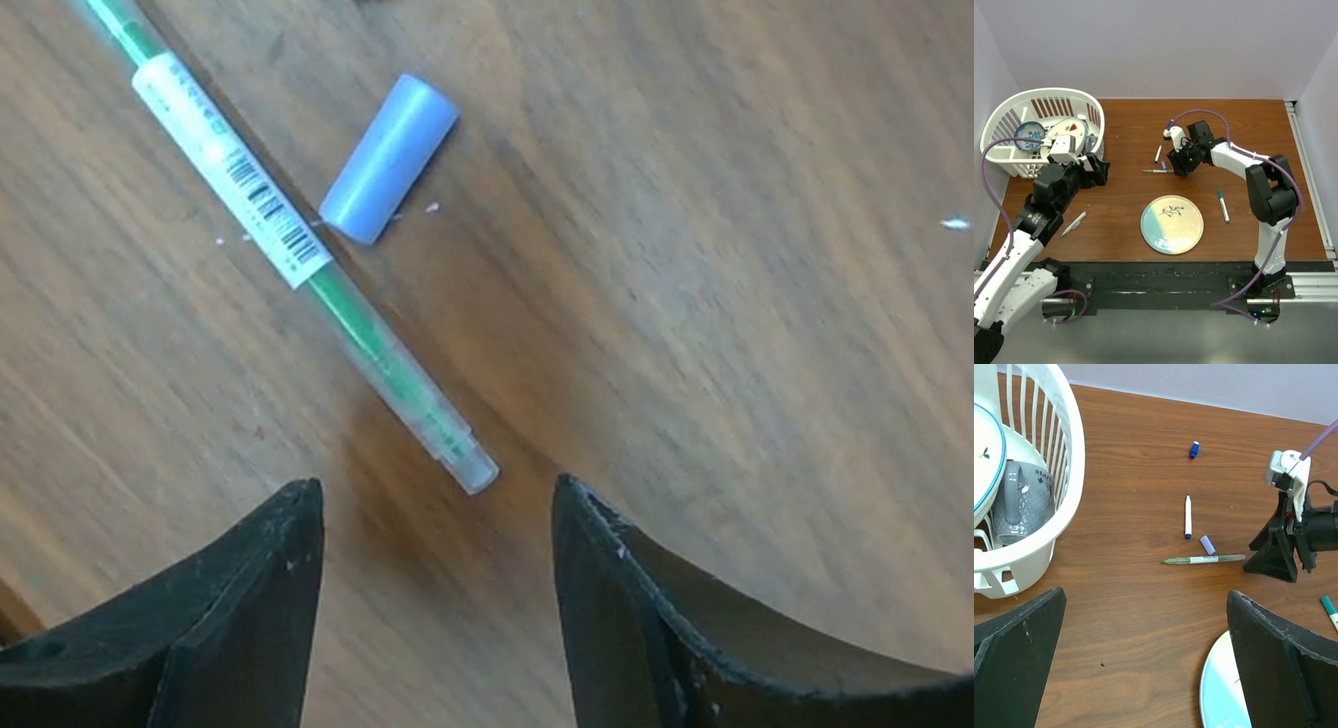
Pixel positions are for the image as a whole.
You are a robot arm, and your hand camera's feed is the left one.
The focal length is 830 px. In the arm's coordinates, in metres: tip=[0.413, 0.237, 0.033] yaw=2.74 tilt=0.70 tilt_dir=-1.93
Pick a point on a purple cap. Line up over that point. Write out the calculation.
Purple cap: at (386, 155)
Going straight down, the gripper lands at: (438, 471)
Offset right in the picture ≈ -0.009 m
Offset up in the picture ≈ 0.060 m
Picture right, in the arm's axes = (cos(yaw), sin(yaw)) = (cos(2.74), sin(2.74)) = (-0.920, 0.391)
Picture up, in the arm's axes = (-sin(yaw), cos(yaw)) = (-0.391, -0.920)
Move = offset right · picture right + offset up · picture up = -0.009 · (-0.920, 0.391) + 0.060 · (-0.391, -0.920) = (-0.015, -0.059) m
New position = tip + move = (0.413, 0.237) + (-0.015, -0.059) = (0.398, 0.178) m
Length of the move = √((-0.015)² + (-0.059)²) = 0.061 m
Lined up to begin with (within 0.02 m)? 0.061 ≥ 0.02, so no
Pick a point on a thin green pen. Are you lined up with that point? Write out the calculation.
Thin green pen: at (245, 195)
Going straight down, the gripper lands at: (438, 471)
Offset right in the picture ≈ -0.036 m
Offset up in the picture ≈ 0.053 m
Picture right, in the arm's axes = (cos(yaw), sin(yaw)) = (cos(2.74), sin(2.74)) = (-0.920, 0.391)
Picture up, in the arm's axes = (-sin(yaw), cos(yaw)) = (-0.391, -0.920)
Move = offset right · picture right + offset up · picture up = -0.036 · (-0.920, 0.391) + 0.053 · (-0.391, -0.920) = (0.012, -0.063) m
New position = tip + move = (0.413, 0.237) + (0.012, -0.063) = (0.425, 0.174) m
Length of the move = √(0.012² + (-0.063)²) = 0.064 m
Lined up (within 0.02 m)? 0.064 ≥ 0.02, so no
